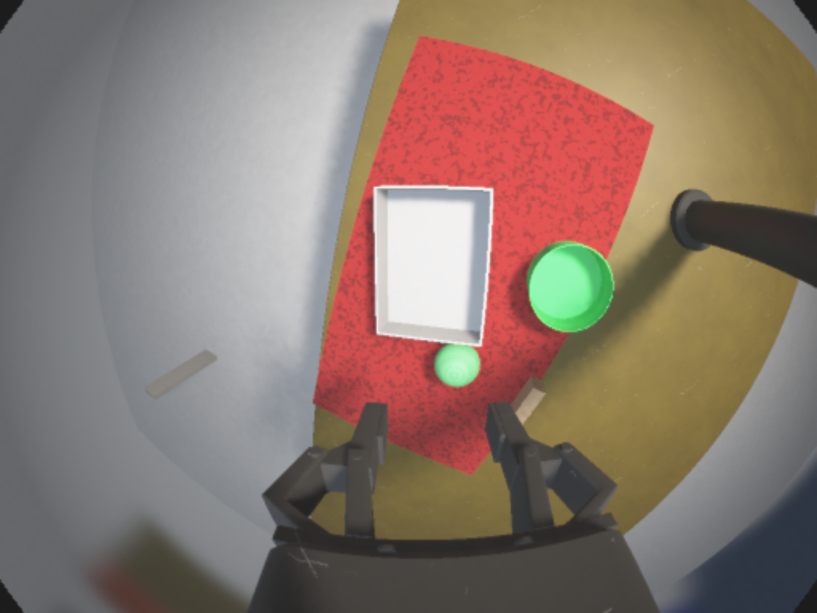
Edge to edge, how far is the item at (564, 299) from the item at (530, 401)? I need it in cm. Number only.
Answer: 10
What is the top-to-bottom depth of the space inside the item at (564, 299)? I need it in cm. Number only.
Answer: 4
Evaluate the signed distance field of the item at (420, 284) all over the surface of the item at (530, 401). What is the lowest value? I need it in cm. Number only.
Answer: 11
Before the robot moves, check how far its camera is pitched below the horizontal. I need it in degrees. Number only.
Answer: 66
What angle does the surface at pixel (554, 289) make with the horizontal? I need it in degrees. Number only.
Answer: 0
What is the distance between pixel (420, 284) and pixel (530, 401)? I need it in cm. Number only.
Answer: 24
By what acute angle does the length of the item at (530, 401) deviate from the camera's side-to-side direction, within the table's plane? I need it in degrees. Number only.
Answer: 69
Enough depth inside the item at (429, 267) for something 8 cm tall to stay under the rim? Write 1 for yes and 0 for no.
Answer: 0
